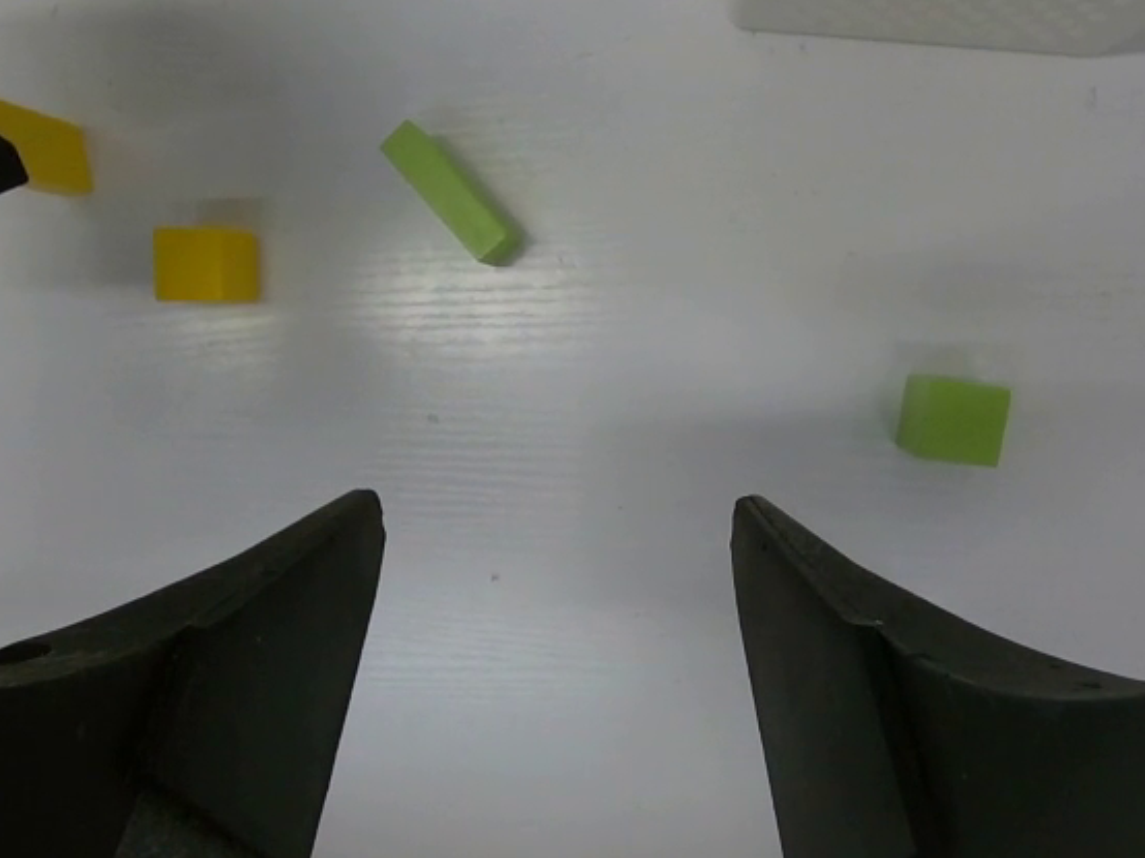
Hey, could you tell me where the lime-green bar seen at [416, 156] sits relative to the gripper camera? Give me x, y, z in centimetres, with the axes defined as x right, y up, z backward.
[-5.4, 8.1, -26.0]

